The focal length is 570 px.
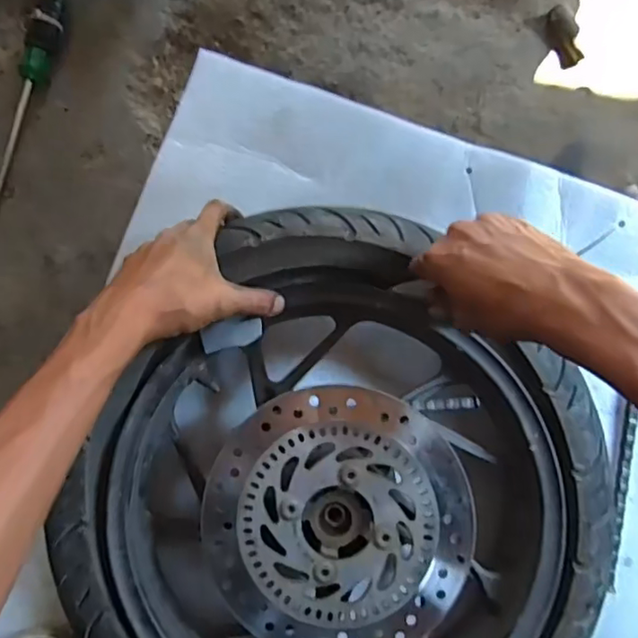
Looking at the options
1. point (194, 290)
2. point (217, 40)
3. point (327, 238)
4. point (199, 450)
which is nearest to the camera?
point (194, 290)

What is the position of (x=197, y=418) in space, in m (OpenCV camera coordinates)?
(-0.121, 0.095, 0.556)

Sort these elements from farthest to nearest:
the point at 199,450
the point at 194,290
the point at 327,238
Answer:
the point at 199,450
the point at 327,238
the point at 194,290

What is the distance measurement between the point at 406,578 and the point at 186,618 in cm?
19.8

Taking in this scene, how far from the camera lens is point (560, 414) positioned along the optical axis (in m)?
0.523

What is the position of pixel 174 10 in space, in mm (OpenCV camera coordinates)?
(-161, -344, 583)

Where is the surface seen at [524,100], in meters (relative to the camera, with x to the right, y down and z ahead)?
(0.219, -0.239, 0.622)

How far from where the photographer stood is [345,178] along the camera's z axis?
59.7cm

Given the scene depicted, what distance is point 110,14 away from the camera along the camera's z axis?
56.5 cm

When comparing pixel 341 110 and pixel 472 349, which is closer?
pixel 472 349

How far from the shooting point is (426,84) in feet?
2.020

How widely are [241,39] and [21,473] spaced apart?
508 mm

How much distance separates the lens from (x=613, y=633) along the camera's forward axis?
1.928 feet

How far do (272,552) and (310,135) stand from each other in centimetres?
40.0

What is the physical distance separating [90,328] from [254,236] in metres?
0.154

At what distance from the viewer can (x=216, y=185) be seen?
0.574 m

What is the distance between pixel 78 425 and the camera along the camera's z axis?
346mm

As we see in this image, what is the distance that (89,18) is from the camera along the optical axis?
1.843ft

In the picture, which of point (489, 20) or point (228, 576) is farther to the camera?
point (489, 20)

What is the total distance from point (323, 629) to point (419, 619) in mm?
77

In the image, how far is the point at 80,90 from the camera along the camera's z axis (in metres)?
0.567

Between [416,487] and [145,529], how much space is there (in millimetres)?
235

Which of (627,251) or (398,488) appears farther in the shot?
(627,251)
